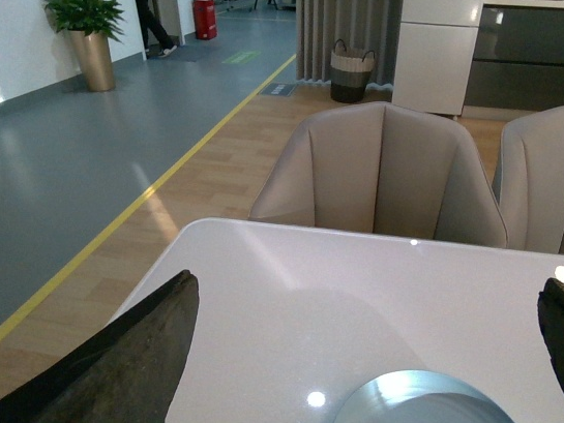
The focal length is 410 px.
Q: For a straight-on approach to the plate seen at <428, 414>, what lateral and vertical repositioning does the gripper need first?
A: Right by 3.9 inches, down by 13.6 inches.
Q: With 5 inches more along my pointing direction, would I still be short of the plate seen at <428, 414>? Return a boolean.
A: True
